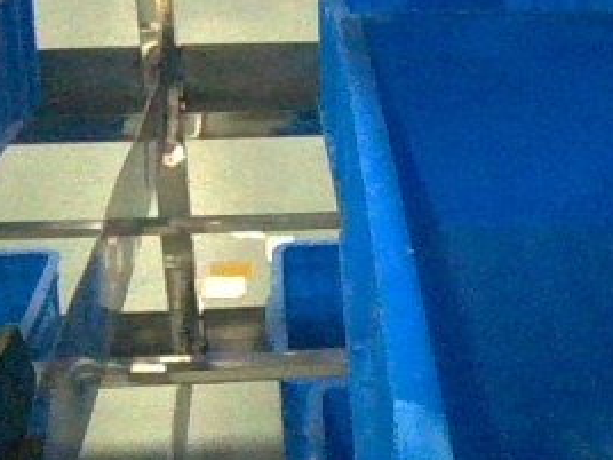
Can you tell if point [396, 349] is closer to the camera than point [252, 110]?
yes
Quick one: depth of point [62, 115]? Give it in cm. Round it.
100
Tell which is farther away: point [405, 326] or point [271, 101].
point [271, 101]
